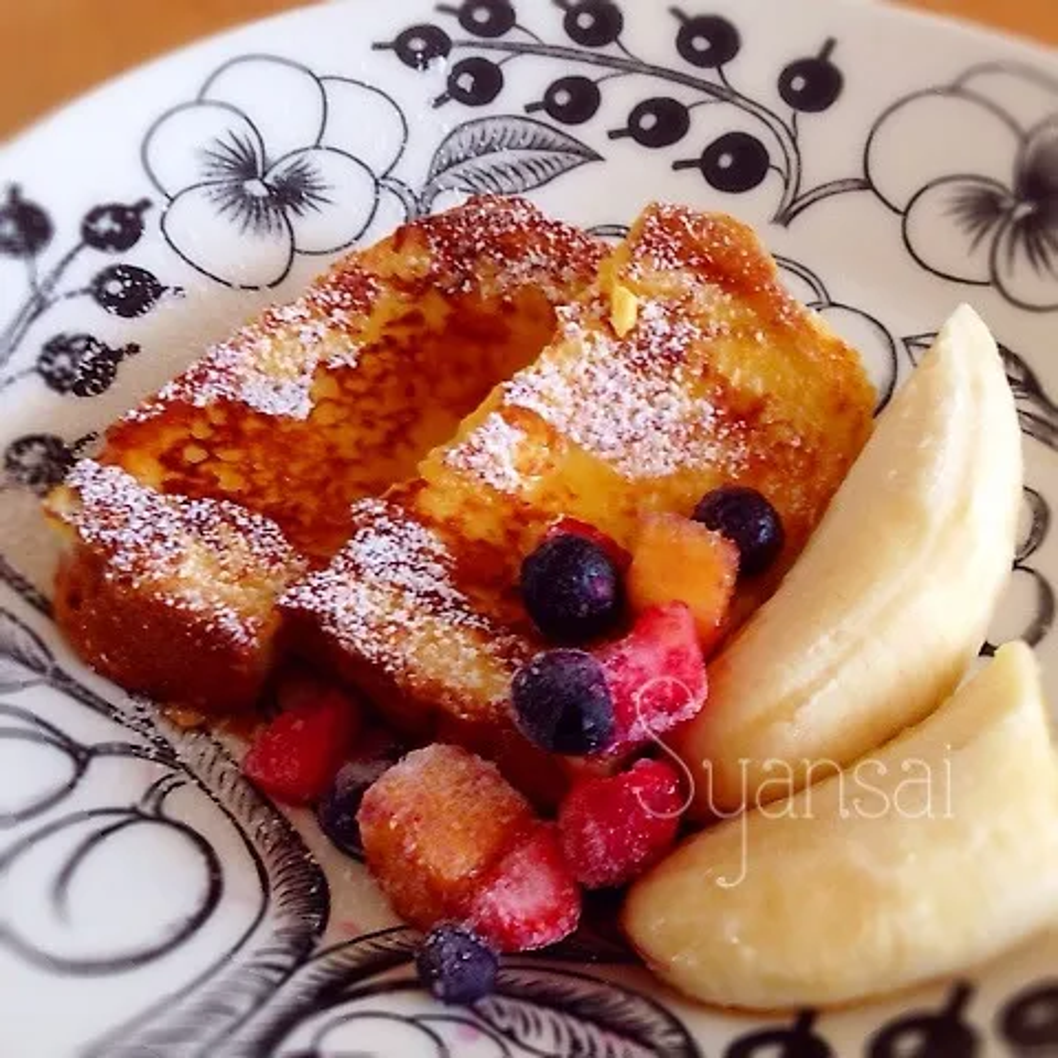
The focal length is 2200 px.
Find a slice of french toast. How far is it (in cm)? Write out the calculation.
Position in the image: (596, 461)
Endpoints: (340, 673), (794, 303)
Span in the image = sqrt((794 - 340)**2 + (673 - 303)**2) = 586 px
Real span ~ 8.9 cm
Depth = focal length * real span / span in the image = 2200 * 8.9 / 586 = 33.4 cm
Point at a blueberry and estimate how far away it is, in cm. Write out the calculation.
Position in the image: (565, 704)
Endpoints: (532, 660), (598, 750)
Span in the image = sqrt((598 - 532)**2 + (750 - 660)**2) = 112 px
Real span ~ 1.5 cm
Depth = focal length * real span / span in the image = 2200 * 1.5 / 112 = 29.5 cm
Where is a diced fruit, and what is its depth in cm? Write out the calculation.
Position in the image: (439, 832)
Endpoints: (397, 913), (477, 757)
Span in the image = sqrt((477 - 397)**2 + (913 - 757)**2) = 175 px
Real span ~ 2.3 cm
Depth = focal length * real span / span in the image = 2200 * 2.3 / 175 = 28.9 cm
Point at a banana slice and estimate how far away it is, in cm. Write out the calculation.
Position in the image: (876, 589)
Endpoints: (730, 810), (1003, 373)
Span in the image = sqrt((1003 - 730)**2 + (810 - 373)**2) = 515 px
Real span ~ 7.0 cm
Depth = focal length * real span / span in the image = 2200 * 7.0 / 515 = 29.9 cm
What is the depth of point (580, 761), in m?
0.293
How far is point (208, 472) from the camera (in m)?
0.336
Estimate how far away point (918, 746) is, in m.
0.287
